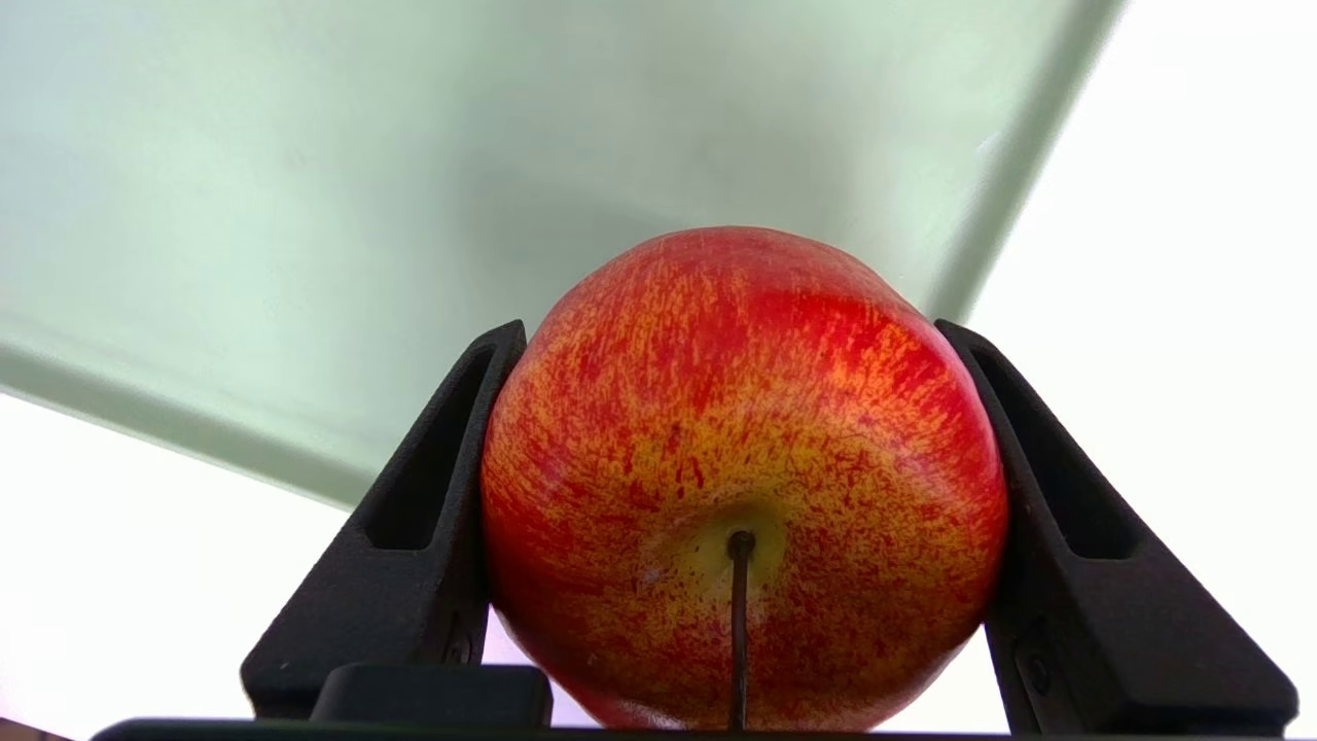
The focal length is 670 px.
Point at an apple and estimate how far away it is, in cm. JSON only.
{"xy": [738, 394], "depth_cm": 7.3}
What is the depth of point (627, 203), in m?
0.175
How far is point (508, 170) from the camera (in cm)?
17.5
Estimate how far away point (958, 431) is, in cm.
7.9
